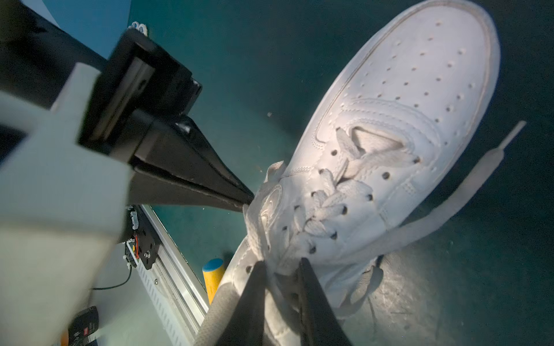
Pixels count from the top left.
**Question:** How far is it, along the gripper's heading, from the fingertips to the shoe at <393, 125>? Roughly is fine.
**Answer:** 3 centimeters.

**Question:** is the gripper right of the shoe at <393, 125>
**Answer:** No.

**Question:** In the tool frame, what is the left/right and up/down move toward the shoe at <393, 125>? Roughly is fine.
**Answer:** Right: 6 centimeters and up: 6 centimeters.

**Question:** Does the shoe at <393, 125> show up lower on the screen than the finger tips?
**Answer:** No.

